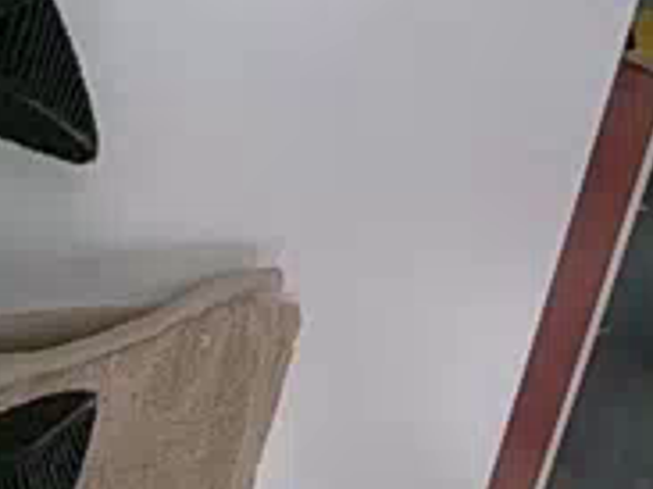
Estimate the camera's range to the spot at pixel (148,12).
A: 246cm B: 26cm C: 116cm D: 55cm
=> B
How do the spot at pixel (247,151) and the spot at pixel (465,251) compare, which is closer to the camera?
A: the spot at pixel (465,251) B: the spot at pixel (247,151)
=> B
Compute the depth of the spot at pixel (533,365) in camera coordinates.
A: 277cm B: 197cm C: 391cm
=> A
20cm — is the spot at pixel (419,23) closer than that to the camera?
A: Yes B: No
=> B
